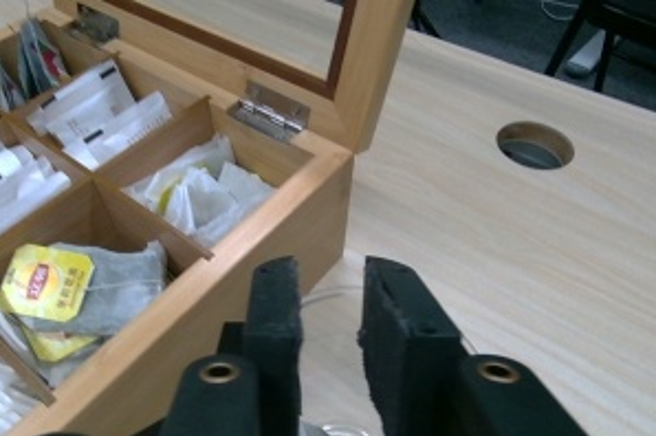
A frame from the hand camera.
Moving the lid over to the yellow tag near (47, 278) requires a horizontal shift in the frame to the left.
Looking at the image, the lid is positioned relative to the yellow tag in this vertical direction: up.
